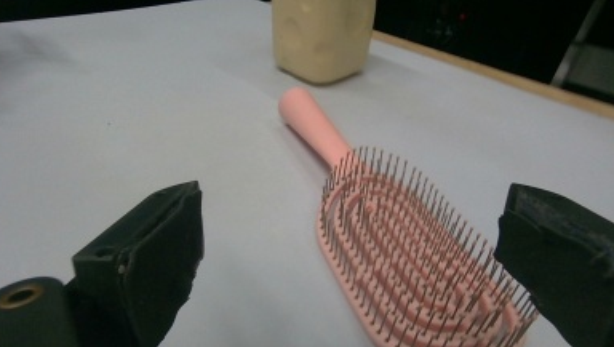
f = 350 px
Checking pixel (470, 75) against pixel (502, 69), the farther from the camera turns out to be pixel (502, 69).
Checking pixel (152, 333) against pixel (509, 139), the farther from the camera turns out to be pixel (509, 139).
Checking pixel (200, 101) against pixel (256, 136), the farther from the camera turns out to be pixel (200, 101).
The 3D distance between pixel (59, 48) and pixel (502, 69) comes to 185 centimeters.
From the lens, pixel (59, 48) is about 40 centimeters away.
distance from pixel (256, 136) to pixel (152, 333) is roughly 22 centimeters
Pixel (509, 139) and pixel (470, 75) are 14 centimeters apart.
